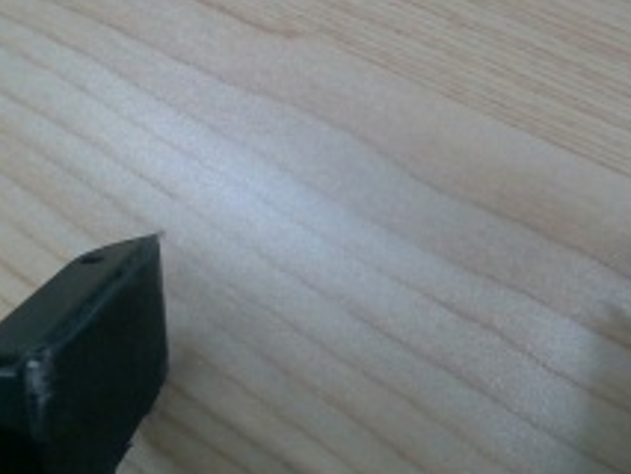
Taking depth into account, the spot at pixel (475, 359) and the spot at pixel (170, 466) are 2.0 inches apart.
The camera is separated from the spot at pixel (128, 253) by 3.3 inches.
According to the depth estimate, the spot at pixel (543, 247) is 4.3 inches from the camera.
